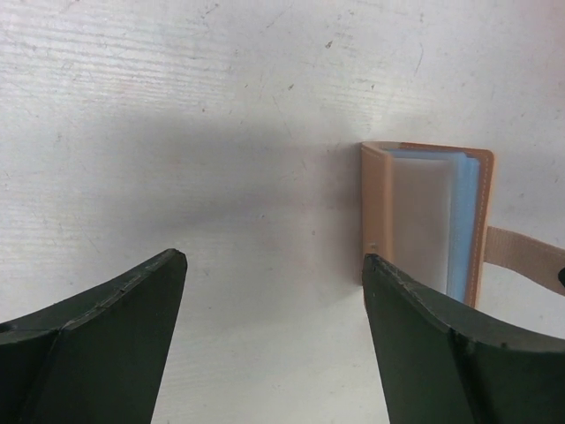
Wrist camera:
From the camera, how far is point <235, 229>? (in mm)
233 millimeters.

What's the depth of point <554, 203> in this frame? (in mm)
321 millimeters.

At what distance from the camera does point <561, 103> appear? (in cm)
29.6 centimeters.

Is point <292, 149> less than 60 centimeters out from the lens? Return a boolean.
True

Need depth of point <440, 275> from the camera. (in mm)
203 millimeters.

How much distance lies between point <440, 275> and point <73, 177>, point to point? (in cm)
19.9 centimeters.

